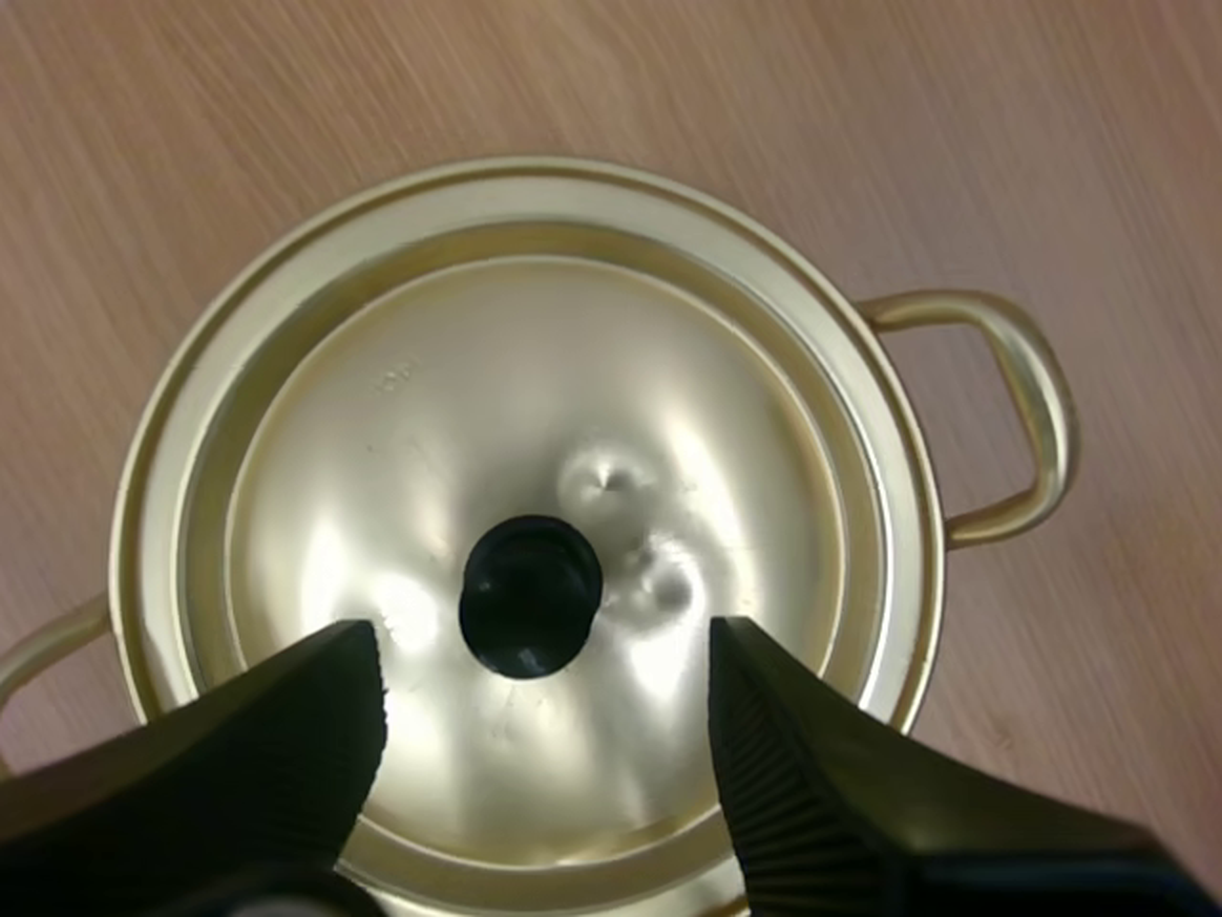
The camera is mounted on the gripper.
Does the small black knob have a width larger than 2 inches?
no

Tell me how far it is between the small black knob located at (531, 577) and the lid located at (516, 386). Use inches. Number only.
1.6

